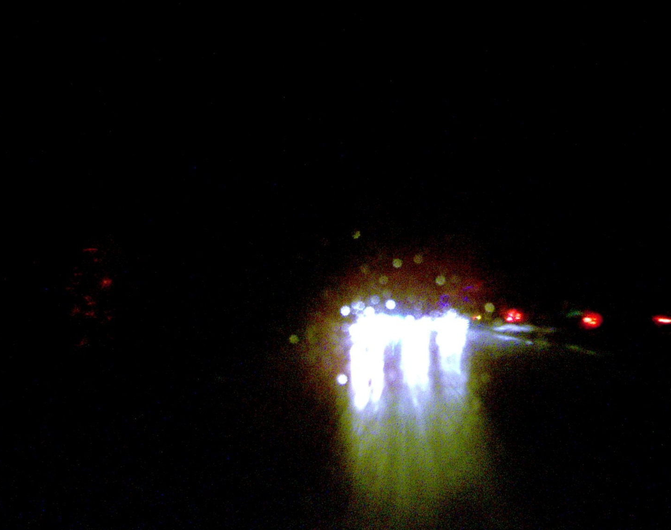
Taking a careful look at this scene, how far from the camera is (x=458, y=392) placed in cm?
889

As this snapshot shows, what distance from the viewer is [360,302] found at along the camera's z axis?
65.8 m

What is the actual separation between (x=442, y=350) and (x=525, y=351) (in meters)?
4.47

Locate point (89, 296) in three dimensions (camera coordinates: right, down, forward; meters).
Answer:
(-9.09, 1.29, 17.91)

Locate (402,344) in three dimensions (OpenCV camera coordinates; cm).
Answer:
(429, 505, 2681)

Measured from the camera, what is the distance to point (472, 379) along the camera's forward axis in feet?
35.0

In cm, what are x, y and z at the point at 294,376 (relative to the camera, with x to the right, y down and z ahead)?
(-128, 349, 1348)

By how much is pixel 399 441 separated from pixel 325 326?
2005 inches

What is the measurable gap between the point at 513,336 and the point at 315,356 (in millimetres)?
14940

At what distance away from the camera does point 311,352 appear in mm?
22970

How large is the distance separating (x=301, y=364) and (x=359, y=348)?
850 cm

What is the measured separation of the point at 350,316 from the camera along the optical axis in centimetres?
6973

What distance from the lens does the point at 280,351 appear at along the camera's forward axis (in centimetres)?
2492

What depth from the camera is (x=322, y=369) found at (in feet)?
49.4

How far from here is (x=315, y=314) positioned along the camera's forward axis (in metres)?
46.7

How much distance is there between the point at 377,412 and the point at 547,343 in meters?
16.4

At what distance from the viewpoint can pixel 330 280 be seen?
146ft
